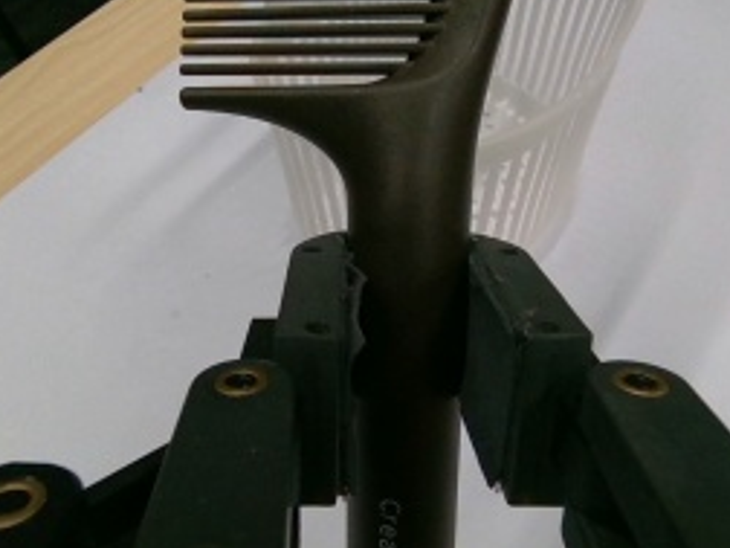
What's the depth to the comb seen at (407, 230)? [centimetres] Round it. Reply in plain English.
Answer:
The camera is 9 centimeters from the comb seen at (407, 230).
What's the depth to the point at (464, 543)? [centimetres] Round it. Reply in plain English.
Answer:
The camera is 20 centimeters from the point at (464, 543).
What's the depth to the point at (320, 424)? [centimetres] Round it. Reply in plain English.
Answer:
The camera is 8 centimeters from the point at (320, 424).
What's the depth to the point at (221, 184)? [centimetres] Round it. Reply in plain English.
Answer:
The camera is 28 centimeters from the point at (221, 184).
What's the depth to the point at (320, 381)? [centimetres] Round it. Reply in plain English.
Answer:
The camera is 8 centimeters from the point at (320, 381).
